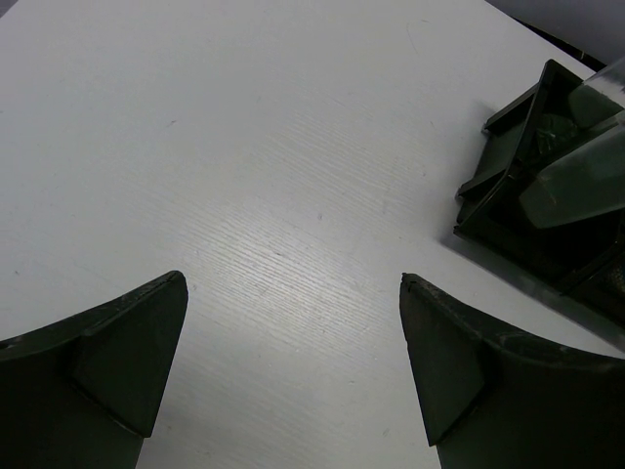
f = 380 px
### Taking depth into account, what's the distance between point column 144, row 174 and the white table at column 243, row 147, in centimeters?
8.9 cm

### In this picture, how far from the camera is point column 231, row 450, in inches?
11.3 in

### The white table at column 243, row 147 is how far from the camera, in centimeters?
34.9 cm

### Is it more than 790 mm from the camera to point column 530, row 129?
nope

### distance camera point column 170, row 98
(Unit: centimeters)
34.4 cm

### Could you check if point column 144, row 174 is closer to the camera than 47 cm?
yep

